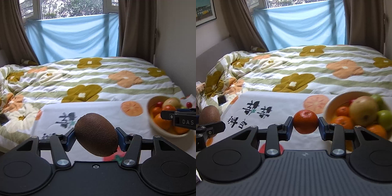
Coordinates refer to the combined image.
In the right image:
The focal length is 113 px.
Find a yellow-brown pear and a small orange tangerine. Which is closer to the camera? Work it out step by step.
Yellow-brown pear: pixel (363, 110), depth ≈ 21.6 cm
Small orange tangerine: pixel (305, 122), depth ≈ 13.1 cm
Depths: 13.1 < 21.6
Closer to the camera: small orange tangerine
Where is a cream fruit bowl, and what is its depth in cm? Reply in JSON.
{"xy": [329, 106], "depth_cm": 29.6}
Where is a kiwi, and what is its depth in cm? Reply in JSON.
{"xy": [210, 114], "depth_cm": 13.0}
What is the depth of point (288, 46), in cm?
157.6
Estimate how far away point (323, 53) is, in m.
1.05
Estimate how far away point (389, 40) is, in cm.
90.2
